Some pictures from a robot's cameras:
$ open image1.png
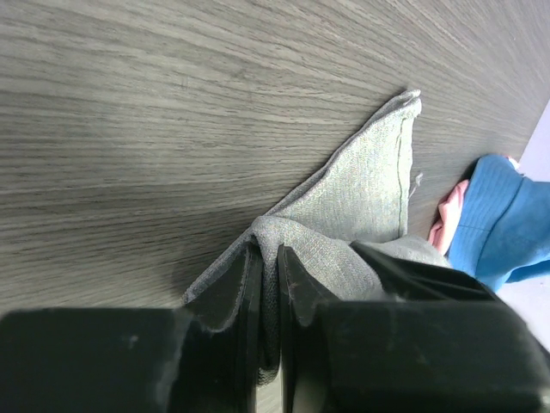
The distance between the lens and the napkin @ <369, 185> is 21.3 cm.
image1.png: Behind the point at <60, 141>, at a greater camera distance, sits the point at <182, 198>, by 3.5 cm.
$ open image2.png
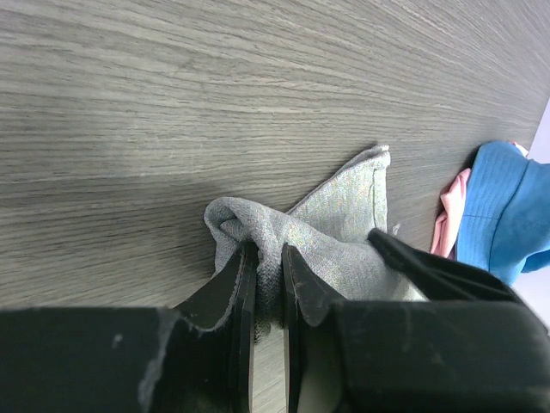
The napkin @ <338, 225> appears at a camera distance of 22.4 cm.
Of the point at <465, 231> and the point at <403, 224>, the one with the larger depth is the point at <465, 231>.
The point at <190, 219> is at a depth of 14.3 cm.
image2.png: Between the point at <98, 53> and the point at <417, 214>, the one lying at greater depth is the point at <417, 214>.
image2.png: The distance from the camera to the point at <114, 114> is 10.9 cm.
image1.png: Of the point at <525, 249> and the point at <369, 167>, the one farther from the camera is the point at <525, 249>.
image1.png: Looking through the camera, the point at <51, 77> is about 8.1 cm away.
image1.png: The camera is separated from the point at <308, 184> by 17.3 cm.
